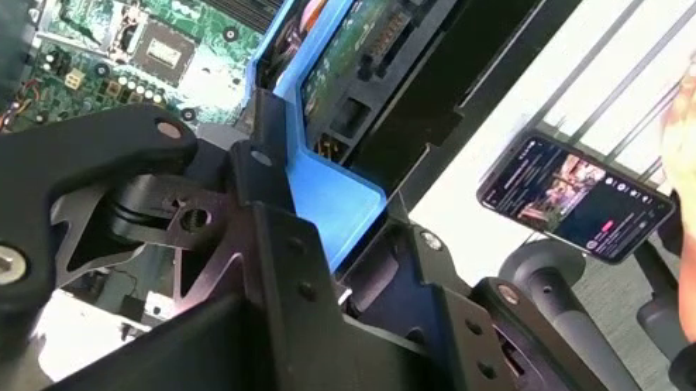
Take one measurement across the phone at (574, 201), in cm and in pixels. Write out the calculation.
Actual span ≈ 8.0 cm
Edge pixels: (558, 238), (595, 159)
Span in pixels = √((595 - 558)² + (238 - 159)²) = 87 px
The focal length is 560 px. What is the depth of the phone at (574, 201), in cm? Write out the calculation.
Depth = focal length × actual span / span in pixels = 560 × 8.0 / 87 = 51.5 cm
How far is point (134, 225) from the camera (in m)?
0.103
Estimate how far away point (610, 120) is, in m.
0.459
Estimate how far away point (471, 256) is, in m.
0.533
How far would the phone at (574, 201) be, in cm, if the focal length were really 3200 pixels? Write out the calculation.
Depth = focal length × actual span / span in pixels = 3200 × 8.0 / 87 = 294.3 cm
